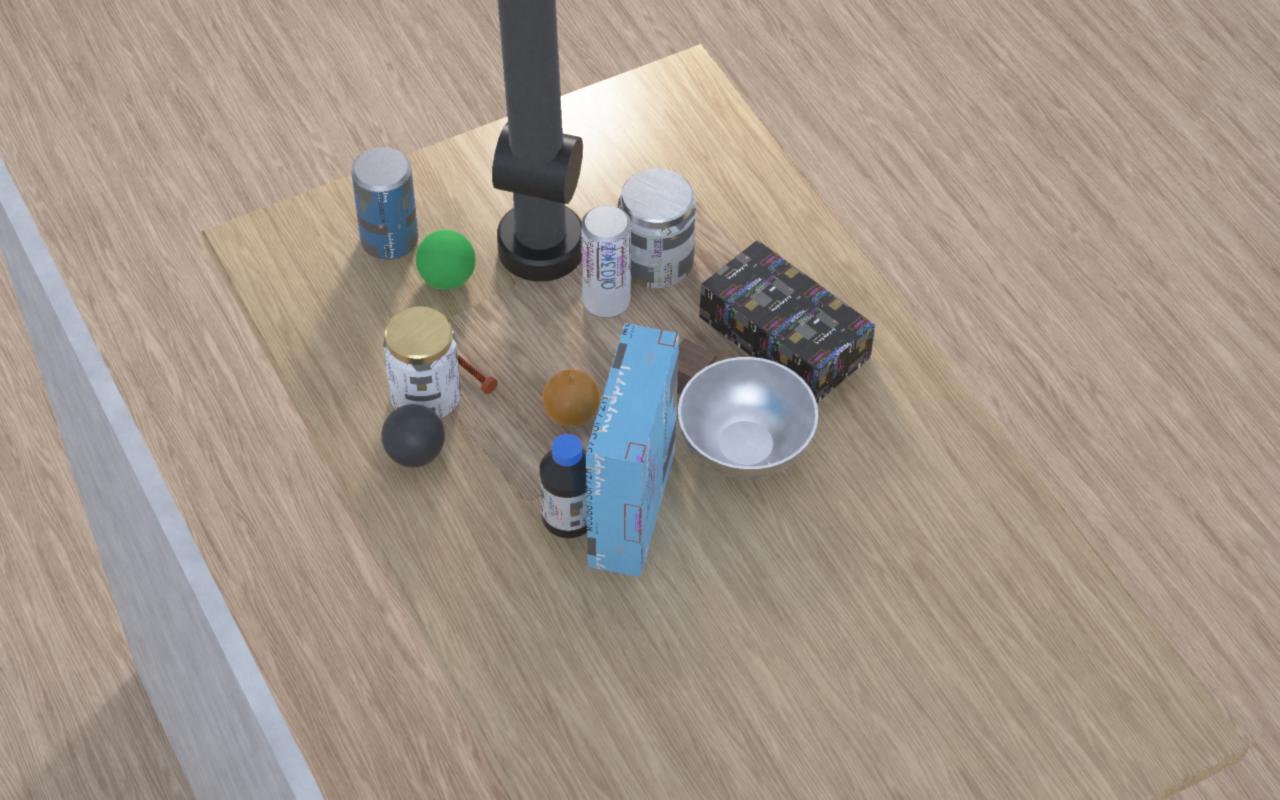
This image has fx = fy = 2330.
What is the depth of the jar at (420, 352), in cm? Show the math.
Real span: about 10.4 cm
Edge pixels: (416, 307), (425, 405)
Span in pixels = sqrt((425 - 416)^2 + (405 - 307)^2) = 98 px
Depth = focal length * real span / span in pixels = 2330 * 10.4 / 98 = 247.3 cm
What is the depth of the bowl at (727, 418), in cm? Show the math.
Real span: about 14.5 cm
Edge pixels: (679, 418), (817, 418)
Span in pixels = 817 - 679 = 138 px
Depth = focal length * real span / span in pixels = 2330 * 14.5 / 138 = 244.8 cm
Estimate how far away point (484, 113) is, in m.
3.911
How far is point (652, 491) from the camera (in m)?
2.338
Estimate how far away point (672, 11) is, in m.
4.064
